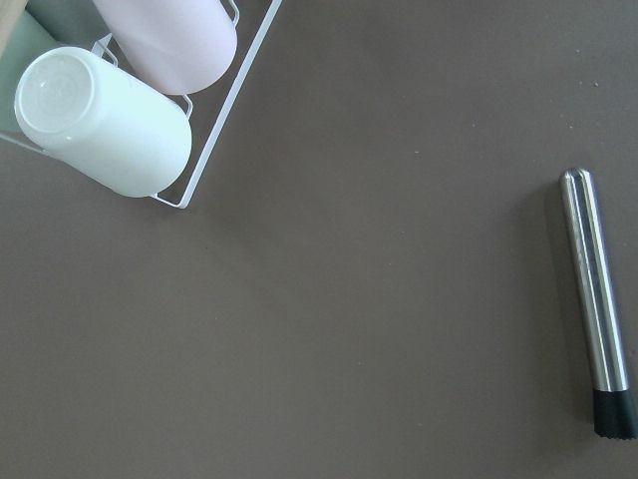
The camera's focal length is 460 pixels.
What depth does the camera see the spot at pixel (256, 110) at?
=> Approx. 39.9 cm.
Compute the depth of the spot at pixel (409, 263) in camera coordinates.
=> Approx. 38.4 cm.
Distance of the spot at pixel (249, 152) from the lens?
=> Approx. 39.8 cm.
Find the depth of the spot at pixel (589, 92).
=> Approx. 37.9 cm.
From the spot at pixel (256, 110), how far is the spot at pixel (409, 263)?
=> Approx. 18.4 cm.
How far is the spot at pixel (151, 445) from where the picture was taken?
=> Approx. 39.3 cm.
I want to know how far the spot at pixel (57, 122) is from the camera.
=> Approx. 24.0 cm.
